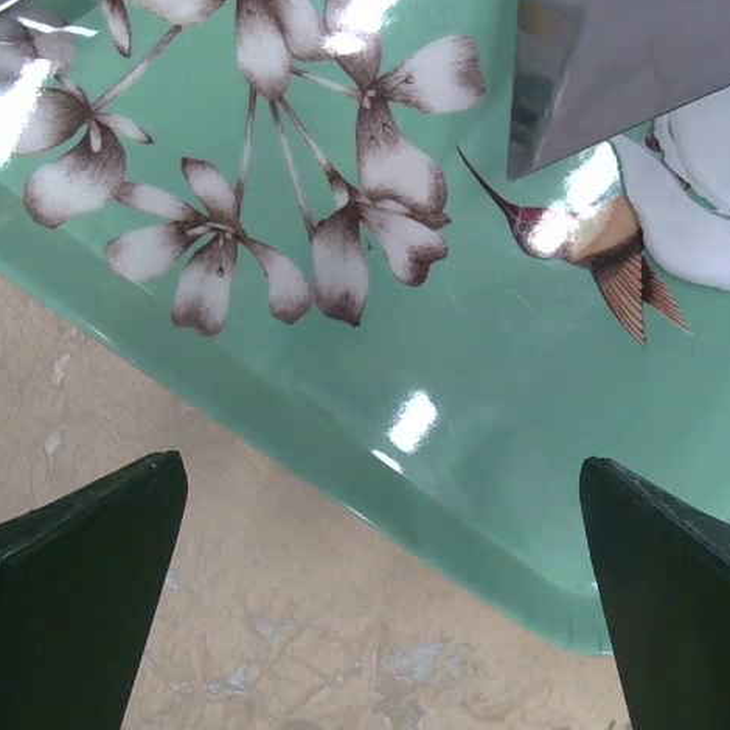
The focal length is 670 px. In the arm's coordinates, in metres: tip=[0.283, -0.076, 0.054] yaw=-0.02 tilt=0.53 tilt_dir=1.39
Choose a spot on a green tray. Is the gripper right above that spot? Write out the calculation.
Green tray: at (440, 410)
Going straight down, the gripper lands at: (371, 400)
Gap right in the image ≈ 0.020 m
Gap up in the image ≈ -0.004 m
Image right, in the arm's axes = (cos(yaw), sin(yaw)) = (cos(-0.02), sin(-0.02)) = (1.000, -0.020)
Image up, in the arm's axes = (-sin(yaw), cos(yaw)) = (0.020, 1.000)
Move = gap right × image right + gap up × image up = 0.020 × (1.000, -0.020) + (-0.004) × (0.020, 1.000) = (0.020, -0.004) m
Target = tip + move = (0.283, -0.076) + (0.020, -0.004) = (0.303, -0.080) m
Distance to move = √(0.020² + (-0.004)²) = 0.02040 m
Lined up (within 0.02 m)? 0.02040 ≥ 0.02, so no
